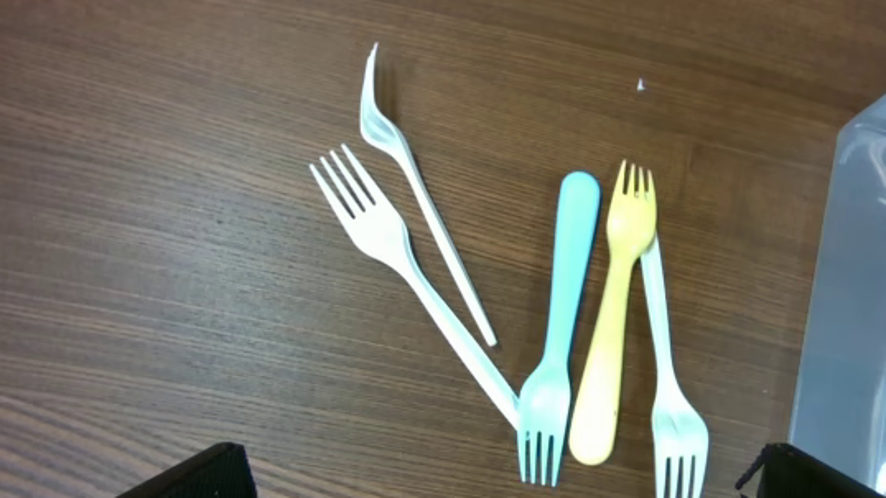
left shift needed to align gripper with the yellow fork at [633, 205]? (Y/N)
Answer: N
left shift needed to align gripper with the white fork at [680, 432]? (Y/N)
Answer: N
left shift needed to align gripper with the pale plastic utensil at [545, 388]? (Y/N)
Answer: N
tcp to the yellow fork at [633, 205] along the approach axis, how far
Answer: approximately 7.9 in
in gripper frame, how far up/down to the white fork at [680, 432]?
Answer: 4.3 in down
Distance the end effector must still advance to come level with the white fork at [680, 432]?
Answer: approximately 5.2 in
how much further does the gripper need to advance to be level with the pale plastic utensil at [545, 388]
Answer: approximately 5.5 in
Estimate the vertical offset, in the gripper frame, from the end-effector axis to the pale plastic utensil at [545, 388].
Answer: 3.5 in down
